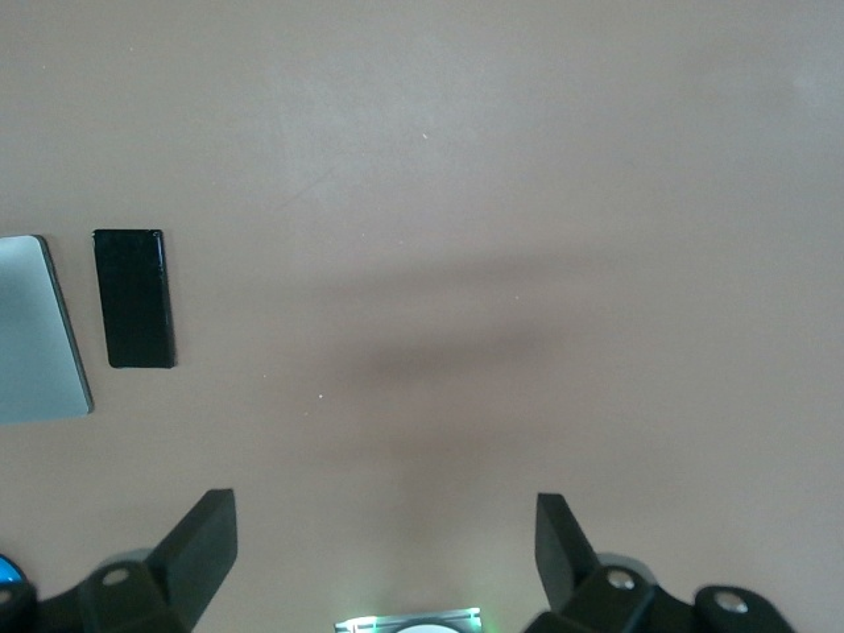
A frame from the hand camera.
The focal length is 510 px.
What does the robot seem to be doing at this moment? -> hovering open over a surface, holding nothing
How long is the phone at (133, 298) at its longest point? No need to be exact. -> It's 16cm long.
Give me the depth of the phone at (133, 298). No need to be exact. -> 57cm.
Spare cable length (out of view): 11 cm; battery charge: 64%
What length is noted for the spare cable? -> 11 cm
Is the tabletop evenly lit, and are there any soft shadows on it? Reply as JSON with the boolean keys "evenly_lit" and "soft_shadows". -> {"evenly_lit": false, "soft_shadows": true}
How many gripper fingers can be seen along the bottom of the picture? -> two
